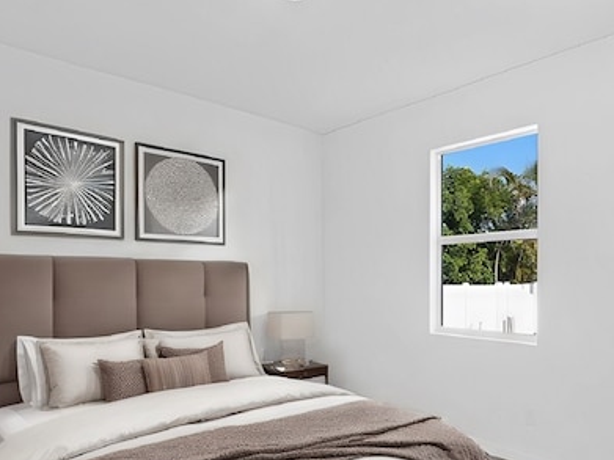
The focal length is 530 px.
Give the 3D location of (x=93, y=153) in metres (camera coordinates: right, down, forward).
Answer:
(-1.42, -0.51, 3.58)

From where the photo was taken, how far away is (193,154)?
4105mm

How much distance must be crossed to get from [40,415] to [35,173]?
4.73 feet

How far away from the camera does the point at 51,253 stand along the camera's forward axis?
340cm

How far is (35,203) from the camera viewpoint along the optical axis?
3320 mm

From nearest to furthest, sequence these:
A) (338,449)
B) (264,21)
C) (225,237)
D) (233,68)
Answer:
(338,449) < (264,21) < (233,68) < (225,237)

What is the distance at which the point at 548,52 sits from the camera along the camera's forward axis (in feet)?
10.6

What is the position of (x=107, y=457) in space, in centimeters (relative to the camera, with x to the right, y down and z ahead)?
(-75, 86, 203)

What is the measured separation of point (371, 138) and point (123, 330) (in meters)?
2.48

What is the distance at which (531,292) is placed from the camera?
11.3 feet

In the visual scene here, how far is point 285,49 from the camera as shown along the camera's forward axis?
10.7ft

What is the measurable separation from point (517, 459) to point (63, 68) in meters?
3.85

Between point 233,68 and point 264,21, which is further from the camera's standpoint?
point 233,68

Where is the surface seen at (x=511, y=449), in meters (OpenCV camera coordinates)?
(1.32, 1.42, 3.39)

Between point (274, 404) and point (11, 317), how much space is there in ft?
5.19

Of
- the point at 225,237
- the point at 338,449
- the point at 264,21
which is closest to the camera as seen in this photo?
the point at 338,449

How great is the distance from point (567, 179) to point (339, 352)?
2.42 meters

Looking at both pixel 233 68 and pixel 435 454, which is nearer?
pixel 435 454

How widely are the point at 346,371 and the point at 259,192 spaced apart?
5.64 feet

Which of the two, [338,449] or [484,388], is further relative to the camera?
[484,388]

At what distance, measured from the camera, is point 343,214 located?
15.6ft

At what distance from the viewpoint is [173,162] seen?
156 inches

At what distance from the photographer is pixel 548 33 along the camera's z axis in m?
2.97
